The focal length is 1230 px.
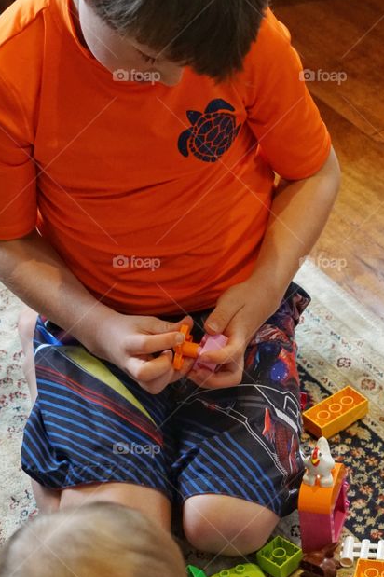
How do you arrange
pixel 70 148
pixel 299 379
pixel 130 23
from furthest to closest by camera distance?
1. pixel 299 379
2. pixel 70 148
3. pixel 130 23

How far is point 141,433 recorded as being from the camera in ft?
4.09

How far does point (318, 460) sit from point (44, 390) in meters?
0.29

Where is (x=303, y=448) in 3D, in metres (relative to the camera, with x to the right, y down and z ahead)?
(0.13, 0.18, 1.38)

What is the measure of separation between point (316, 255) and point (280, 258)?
35 centimetres

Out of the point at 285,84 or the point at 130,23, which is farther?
the point at 285,84

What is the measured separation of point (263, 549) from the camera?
1264 millimetres

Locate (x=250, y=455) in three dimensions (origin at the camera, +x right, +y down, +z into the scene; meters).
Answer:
(0.06, 0.17, 1.25)

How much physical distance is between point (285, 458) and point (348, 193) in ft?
1.85

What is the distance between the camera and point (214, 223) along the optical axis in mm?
1271

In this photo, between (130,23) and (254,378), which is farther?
(254,378)

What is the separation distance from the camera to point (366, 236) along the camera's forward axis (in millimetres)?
1654

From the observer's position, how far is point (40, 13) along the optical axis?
117 cm

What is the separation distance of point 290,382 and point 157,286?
0.18 metres

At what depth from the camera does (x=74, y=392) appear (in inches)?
49.6

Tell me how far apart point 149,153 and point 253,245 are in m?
0.17

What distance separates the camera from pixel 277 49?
1.23 meters

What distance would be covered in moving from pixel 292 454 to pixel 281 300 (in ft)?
0.54

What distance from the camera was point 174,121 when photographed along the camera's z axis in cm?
121

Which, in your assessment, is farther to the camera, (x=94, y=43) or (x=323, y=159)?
(x=323, y=159)

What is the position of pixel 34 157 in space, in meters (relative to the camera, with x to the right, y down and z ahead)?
(-0.15, -0.13, 1.21)

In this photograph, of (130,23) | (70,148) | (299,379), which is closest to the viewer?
(130,23)

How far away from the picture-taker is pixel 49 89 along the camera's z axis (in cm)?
117
